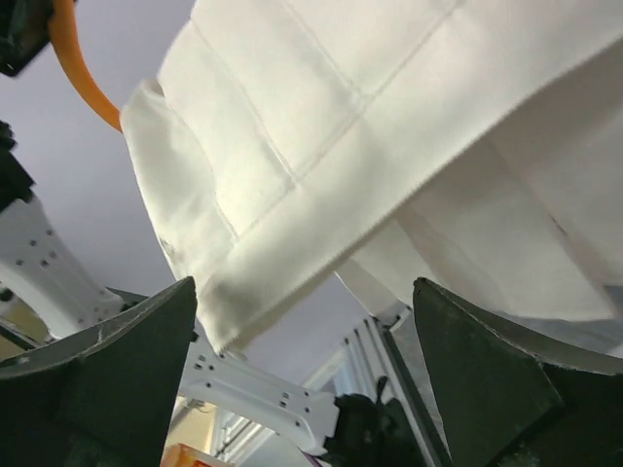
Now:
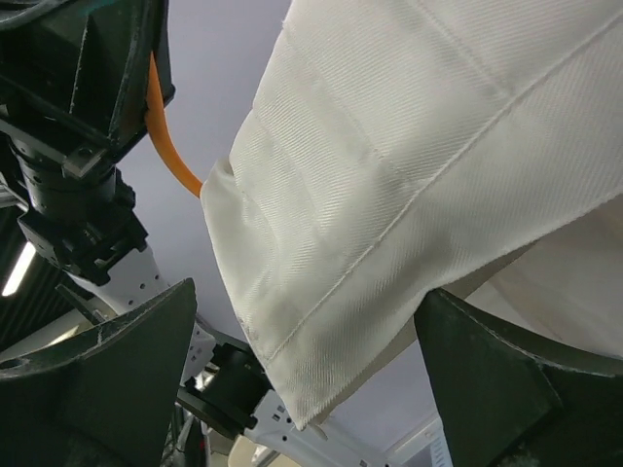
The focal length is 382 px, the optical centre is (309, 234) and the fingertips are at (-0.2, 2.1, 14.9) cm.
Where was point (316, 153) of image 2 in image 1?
[265, 63]
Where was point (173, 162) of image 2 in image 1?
[85, 85]
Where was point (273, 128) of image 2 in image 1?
[214, 39]
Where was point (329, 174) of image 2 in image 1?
[277, 85]
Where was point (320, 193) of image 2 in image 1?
[266, 105]
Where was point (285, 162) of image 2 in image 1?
[226, 76]
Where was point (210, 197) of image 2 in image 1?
[136, 117]
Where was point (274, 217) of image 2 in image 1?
[210, 135]
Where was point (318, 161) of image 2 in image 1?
[266, 71]
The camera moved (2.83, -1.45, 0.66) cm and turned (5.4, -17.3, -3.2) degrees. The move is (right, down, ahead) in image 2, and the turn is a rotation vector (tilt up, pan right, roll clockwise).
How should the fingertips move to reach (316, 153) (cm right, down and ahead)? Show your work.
In image 1: (265, 63)
Lens distortion: small
Corrected for the turn = (265, 63) rotated by (-5.4, 17.3, 3.2) degrees = (389, 104)
Shift in x = 389 - 316 = 73 px
Pixels from centre = 389 - 309 = 80 px
Depth = (focal length * move right - pixels from centre * move ahead) / shift = (382 * 2.83 - 80 * 0.66) / 73 = (1081.06 - 52.8) / 73 = 1028.26 / 73 = 14.1 cm
Right of the camera = (x - centre x) * depth / focal length = (316 - 309) * 14.1 / 382 = 0.3 cm
Down from the camera = (y - centre y) * depth / focal length = (153 - 234) * 14.1 / 382 = -3.0 cm
Offset = (right, down, depth) - fingertips = (0.3, -3.0, 14.1) - (-0.2, 2.1, 14.9) = (0.5, -5.1, -0.8) cm
If I closed now, would that point be between the fingertips? no
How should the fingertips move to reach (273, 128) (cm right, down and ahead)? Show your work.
In image 1: (214, 39)
Lens distortion: small
Corrected for the turn = (214, 39) rotated by (-5.4, 17.3, 3.2) degrees = (342, 85)
Shift in x = 342 - 273 = 69 px
Pixels from centre = 342 - 309 = 33 px
Depth = (focal length * move right - pixels from centre * move ahead) / shift = (382 * 2.83 - 33 * 0.66) / 69 = (1081.06 - 21.78) / 69 = 1059.28 / 69 = 15.4 cm
Right of the camera = (x - centre x) * depth / focal length = (273 - 309) * 15.4 / 382 = -1.5 cm
Down from the camera = (y - centre y) * depth / focal length = (128 - 234) * 15.4 / 382 = -4.3 cm
Offset = (right, down, depth) - fingertips = (-1.5, -4.3, 15.4) - (-0.2, 2.1, 14.9) = (-1.3, -6.4, 0.5) cm
If I closed now, would that point be between the fingertips? no
